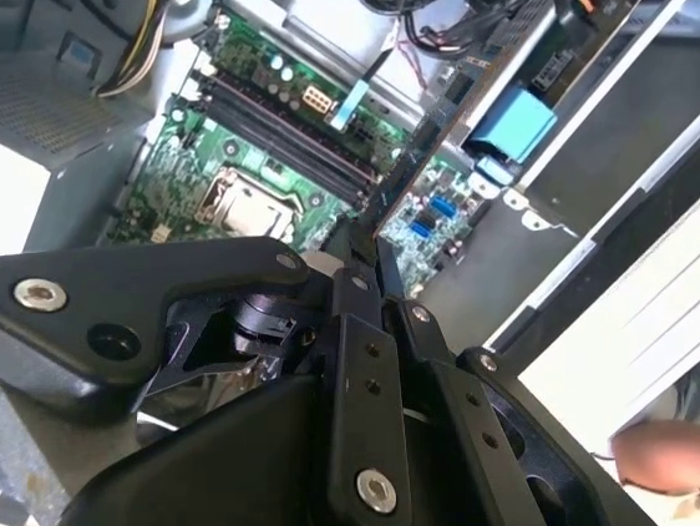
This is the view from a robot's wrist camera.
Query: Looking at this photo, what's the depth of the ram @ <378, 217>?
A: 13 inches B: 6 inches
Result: B: 6 inches
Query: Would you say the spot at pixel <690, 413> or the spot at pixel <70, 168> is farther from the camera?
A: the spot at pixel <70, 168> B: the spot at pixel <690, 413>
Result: B: the spot at pixel <690, 413>
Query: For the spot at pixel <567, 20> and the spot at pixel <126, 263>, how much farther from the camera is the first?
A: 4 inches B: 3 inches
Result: A: 4 inches
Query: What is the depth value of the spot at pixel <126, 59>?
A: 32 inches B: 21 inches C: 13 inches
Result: C: 13 inches
